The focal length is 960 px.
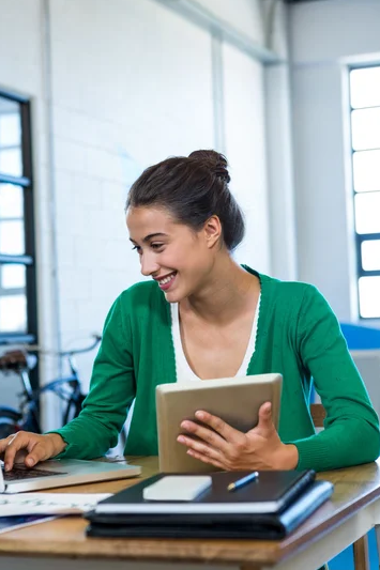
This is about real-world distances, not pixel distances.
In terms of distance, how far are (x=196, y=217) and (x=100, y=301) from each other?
3894 millimetres

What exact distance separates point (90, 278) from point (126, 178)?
83 centimetres

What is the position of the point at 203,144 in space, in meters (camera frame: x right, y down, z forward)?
(0.11, -1.08, 7.40)

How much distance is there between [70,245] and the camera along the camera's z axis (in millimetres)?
5491

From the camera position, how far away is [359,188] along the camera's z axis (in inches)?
344

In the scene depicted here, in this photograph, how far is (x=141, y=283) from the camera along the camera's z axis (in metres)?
2.09

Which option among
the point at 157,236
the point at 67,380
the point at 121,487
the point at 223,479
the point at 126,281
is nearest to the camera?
the point at 223,479

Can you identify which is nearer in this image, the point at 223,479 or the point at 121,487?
the point at 223,479

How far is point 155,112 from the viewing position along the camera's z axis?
659cm

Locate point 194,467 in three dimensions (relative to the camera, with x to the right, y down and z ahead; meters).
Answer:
(0.01, 0.28, 1.45)

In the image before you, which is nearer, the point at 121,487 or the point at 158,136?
the point at 121,487

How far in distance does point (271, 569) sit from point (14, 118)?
177 inches

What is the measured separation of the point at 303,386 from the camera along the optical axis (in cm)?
193

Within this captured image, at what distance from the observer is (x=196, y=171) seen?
196cm

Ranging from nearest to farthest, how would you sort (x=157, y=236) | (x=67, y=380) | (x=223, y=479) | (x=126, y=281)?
(x=223, y=479), (x=157, y=236), (x=67, y=380), (x=126, y=281)

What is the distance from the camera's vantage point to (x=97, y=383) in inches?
78.8

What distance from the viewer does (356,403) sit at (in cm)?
173

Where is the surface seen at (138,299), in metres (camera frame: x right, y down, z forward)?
(-0.11, 0.03, 2.04)

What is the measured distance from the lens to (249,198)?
8.19m

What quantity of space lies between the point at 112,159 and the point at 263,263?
9.06ft

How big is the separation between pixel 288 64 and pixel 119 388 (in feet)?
23.7

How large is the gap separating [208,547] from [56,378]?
14.5 feet

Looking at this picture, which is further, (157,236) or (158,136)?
(158,136)
